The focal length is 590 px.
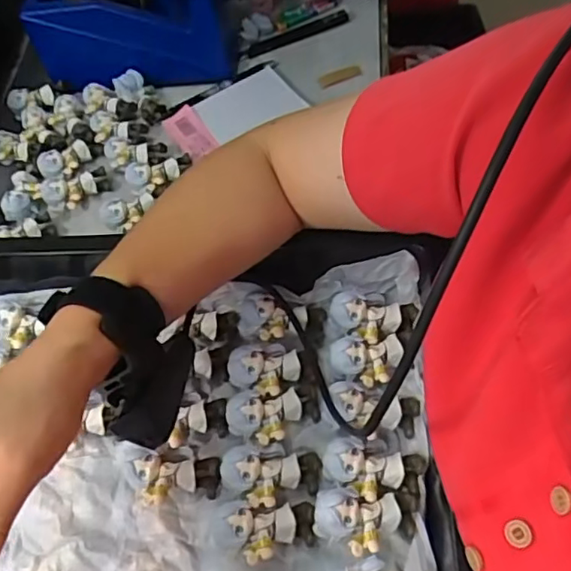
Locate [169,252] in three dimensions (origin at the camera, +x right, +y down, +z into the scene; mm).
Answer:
(-65, -18, 326)

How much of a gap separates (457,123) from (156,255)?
169mm

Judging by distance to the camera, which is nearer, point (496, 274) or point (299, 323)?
point (496, 274)

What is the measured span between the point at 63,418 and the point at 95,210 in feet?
0.96

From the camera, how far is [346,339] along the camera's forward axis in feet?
1.29

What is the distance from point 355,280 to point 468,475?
17.4cm

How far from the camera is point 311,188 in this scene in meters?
0.36

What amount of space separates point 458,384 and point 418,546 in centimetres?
11.4

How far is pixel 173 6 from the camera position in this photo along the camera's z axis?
48.2 cm

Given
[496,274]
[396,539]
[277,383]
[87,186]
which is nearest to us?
[496,274]

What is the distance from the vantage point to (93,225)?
0.52 meters

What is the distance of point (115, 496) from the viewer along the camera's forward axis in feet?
1.25

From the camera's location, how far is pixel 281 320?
0.42m

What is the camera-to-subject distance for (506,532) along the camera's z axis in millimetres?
259

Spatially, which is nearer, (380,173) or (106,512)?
(380,173)

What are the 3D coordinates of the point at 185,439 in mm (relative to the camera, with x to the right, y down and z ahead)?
(-69, 106, 403)

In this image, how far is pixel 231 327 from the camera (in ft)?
1.42

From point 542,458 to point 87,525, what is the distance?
28.2 cm

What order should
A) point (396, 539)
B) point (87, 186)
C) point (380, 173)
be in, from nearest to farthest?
point (380, 173) → point (396, 539) → point (87, 186)

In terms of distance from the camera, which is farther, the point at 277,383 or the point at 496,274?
the point at 277,383

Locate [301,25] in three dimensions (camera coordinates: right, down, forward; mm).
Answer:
(15, -245, 554)

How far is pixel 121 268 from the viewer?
319mm

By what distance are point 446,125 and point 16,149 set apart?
0.42m
